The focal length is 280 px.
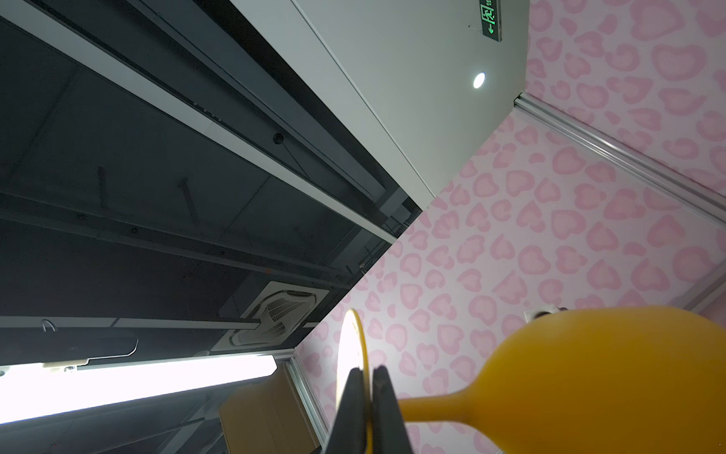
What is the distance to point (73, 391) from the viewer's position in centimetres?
44.8

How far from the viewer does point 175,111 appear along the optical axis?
1.30 metres

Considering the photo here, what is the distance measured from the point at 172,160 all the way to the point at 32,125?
2.343 ft

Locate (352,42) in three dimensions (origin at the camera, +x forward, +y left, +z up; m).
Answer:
(1.585, 0.061, 0.981)

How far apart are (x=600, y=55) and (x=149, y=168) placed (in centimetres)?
263.4

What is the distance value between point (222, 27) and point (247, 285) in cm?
198.7

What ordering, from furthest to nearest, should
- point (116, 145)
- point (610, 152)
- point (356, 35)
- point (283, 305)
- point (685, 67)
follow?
point (283, 305)
point (116, 145)
point (356, 35)
point (610, 152)
point (685, 67)

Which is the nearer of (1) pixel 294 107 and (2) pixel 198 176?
(1) pixel 294 107

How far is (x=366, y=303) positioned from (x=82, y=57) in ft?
4.39

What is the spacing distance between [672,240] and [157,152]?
2723mm

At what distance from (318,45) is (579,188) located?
138.8 cm

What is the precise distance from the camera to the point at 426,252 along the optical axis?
84.6 centimetres

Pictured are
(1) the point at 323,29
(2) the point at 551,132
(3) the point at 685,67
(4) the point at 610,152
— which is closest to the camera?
(3) the point at 685,67

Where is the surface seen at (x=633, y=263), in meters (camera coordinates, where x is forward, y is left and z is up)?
(0.608, -0.592, -0.074)

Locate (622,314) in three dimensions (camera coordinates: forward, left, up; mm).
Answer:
(95, -88, -28)

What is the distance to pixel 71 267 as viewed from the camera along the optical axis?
2.03m

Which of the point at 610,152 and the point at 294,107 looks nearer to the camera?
the point at 610,152

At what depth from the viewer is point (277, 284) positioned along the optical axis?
269.3cm

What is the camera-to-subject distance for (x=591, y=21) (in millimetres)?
501

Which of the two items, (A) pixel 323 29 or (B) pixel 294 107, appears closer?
(A) pixel 323 29

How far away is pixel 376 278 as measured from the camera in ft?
2.97

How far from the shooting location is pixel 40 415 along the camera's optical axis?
0.41 metres

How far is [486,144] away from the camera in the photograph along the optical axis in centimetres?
83.2
